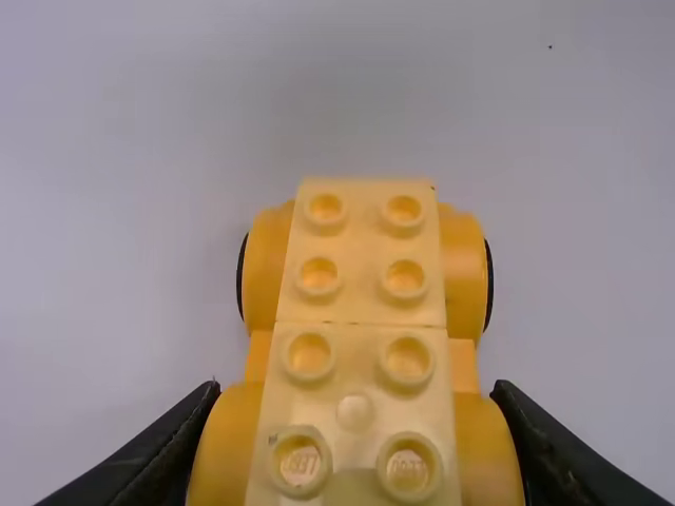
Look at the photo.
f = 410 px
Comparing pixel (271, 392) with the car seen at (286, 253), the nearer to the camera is pixel (271, 392).
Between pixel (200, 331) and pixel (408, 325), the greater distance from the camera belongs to pixel (200, 331).
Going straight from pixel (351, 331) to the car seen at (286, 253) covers 1.0 in.
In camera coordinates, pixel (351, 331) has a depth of 2.9 in.
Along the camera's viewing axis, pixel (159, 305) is 4.9 in out.
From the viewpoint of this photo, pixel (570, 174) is 6.0 in away.
